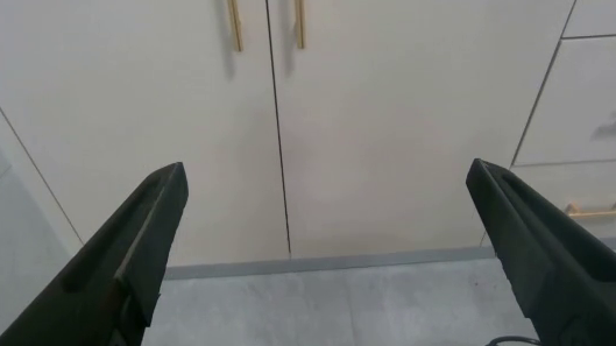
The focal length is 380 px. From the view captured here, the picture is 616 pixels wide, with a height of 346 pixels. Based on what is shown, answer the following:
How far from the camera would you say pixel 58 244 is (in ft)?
2.332

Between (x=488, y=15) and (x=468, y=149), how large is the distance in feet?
0.729

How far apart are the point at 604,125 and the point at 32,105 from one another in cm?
92.8

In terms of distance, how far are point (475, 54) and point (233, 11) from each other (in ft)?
1.137

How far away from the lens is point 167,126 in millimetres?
594

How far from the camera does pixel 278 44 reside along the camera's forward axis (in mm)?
535

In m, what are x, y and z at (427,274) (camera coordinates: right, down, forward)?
(0.283, 0.241, 0.897)

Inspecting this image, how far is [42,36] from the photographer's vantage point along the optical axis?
0.501 m

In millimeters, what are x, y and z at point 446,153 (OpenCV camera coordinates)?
(239, -33, 668)

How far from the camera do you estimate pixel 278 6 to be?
0.505 m

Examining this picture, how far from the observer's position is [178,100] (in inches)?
22.49

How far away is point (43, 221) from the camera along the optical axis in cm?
67.6

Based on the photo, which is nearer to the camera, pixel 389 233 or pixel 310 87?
pixel 310 87

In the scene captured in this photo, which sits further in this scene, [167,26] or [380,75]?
[380,75]

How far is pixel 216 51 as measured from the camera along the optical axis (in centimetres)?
53.3

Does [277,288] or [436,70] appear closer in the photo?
[436,70]

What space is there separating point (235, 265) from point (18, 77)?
54.3 centimetres

